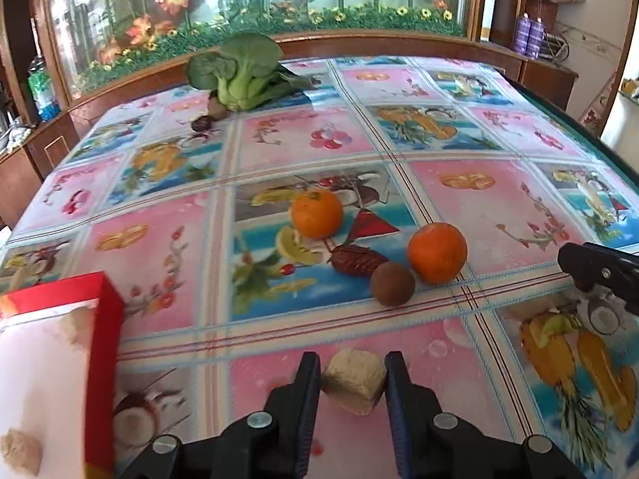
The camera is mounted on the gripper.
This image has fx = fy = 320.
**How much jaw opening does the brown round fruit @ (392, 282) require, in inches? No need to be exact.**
1 inch

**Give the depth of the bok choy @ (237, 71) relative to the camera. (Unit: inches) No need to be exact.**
12 inches

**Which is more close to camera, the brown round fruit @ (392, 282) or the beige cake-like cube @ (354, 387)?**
The beige cake-like cube

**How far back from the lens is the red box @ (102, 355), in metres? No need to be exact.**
0.12 metres

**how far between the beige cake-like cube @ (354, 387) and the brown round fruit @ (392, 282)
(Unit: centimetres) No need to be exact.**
6 centimetres

